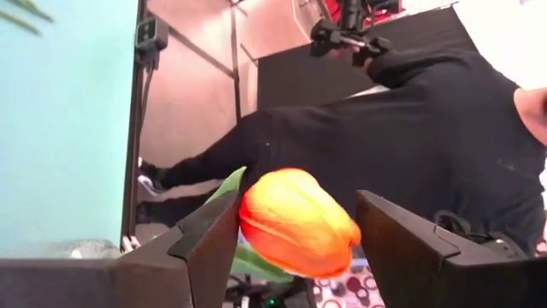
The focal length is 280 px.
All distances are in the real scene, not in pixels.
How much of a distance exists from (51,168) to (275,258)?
0.333 m

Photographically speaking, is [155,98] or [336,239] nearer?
[336,239]

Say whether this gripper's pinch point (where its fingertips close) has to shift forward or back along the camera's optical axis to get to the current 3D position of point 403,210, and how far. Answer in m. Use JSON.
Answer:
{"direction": "back", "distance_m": 0.024}

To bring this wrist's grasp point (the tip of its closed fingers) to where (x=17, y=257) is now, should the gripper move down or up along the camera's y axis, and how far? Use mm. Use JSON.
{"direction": "down", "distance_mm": 81}

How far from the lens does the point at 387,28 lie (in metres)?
2.139

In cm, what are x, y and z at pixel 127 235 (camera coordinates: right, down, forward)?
(-20.2, 10.8, 37.7)

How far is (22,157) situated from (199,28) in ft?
6.650

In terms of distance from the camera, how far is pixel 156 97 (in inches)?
61.93

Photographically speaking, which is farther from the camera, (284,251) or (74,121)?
(74,121)

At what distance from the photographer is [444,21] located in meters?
1.945

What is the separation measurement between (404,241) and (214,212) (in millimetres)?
53

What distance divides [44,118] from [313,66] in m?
2.272

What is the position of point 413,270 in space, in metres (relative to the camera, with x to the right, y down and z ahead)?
(0.035, 0.029, 0.070)

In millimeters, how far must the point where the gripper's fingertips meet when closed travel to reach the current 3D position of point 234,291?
488

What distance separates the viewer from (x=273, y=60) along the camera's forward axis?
8.672 feet

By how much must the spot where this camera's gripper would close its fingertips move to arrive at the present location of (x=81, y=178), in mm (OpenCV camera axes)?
(-249, 8, 229)

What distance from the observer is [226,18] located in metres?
2.441

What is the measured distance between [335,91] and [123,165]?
1.988 meters

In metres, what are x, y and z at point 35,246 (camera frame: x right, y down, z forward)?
(-0.250, 0.094, 0.286)

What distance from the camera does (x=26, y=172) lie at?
0.291 meters

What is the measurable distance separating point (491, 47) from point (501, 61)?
0.131m

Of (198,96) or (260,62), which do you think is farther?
(260,62)

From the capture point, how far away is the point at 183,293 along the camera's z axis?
0.055 meters

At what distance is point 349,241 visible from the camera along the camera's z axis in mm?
98

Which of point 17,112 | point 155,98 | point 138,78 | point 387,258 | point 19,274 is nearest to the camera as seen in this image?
point 19,274

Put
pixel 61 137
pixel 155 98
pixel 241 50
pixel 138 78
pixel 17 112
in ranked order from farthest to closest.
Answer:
pixel 241 50 → pixel 155 98 → pixel 138 78 → pixel 61 137 → pixel 17 112

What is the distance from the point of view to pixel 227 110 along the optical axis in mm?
2184
